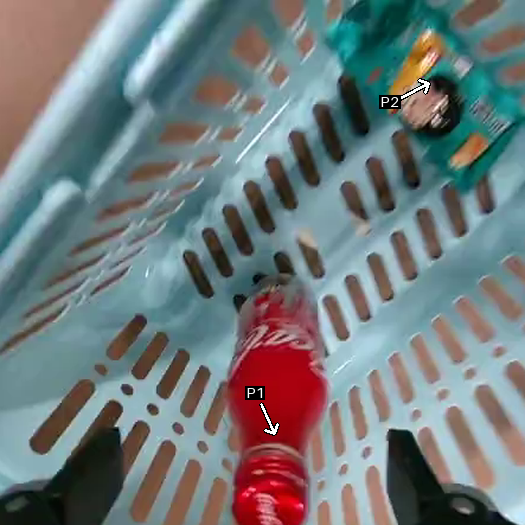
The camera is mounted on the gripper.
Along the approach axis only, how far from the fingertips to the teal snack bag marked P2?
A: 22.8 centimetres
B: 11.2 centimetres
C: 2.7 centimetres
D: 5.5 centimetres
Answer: B: 11.2 centimetres
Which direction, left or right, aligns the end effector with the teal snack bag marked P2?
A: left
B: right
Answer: B: right
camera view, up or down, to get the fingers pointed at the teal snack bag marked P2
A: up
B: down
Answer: A: up
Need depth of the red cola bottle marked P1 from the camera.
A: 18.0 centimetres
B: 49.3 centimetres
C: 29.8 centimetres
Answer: A: 18.0 centimetres
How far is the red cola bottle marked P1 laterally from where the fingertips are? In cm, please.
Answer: 0.5 centimetres to the right.
